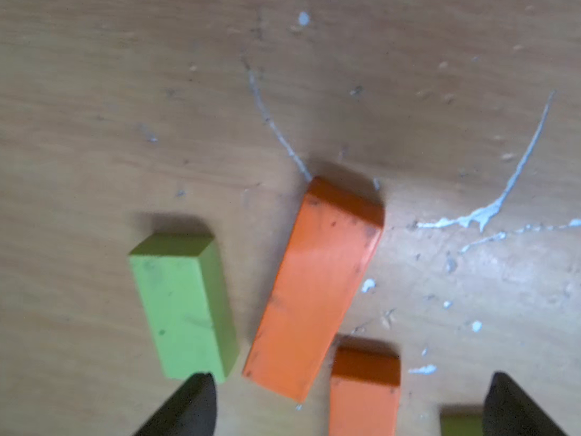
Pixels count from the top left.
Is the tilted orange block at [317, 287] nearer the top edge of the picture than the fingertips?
Yes
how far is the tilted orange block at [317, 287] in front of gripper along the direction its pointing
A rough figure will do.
~4 cm
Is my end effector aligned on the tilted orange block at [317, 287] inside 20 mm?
Yes
